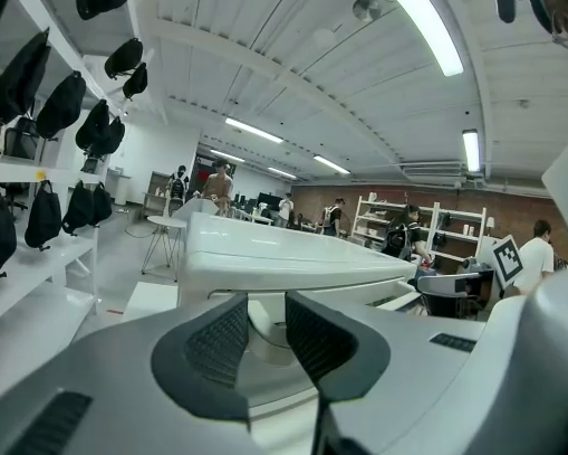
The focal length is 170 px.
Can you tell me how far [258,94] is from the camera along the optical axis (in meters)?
2.289

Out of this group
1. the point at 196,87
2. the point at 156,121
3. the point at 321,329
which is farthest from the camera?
the point at 156,121

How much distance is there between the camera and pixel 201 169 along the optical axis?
433.4 cm

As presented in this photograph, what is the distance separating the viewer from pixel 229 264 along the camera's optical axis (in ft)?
0.389

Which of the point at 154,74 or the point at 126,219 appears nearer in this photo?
the point at 154,74

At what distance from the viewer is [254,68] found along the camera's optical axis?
1493mm

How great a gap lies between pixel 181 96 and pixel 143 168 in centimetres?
201.9

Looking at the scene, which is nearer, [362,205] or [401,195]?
[401,195]

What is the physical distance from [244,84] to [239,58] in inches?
31.13

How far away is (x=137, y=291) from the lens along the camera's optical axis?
1.202ft

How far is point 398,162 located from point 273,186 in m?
3.342

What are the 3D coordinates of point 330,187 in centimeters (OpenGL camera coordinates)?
(138.5, 115.7, -479.7)

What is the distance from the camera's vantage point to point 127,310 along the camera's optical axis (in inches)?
11.34

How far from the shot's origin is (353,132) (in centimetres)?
287.7

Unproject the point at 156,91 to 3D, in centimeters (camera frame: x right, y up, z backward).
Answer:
(-218.4, 236.2, -188.8)

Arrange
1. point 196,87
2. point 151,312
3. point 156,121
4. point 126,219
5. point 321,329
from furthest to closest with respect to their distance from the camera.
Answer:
point 156,121 → point 126,219 → point 196,87 → point 151,312 → point 321,329

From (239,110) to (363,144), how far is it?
8.917ft

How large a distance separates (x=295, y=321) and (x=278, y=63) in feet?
8.393

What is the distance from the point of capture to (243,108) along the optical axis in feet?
9.209

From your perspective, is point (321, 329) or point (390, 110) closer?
point (321, 329)

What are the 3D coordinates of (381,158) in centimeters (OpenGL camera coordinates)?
(234.7, 159.0, -358.0)

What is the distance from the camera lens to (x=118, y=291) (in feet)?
3.716

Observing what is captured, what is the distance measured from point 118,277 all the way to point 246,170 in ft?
13.608
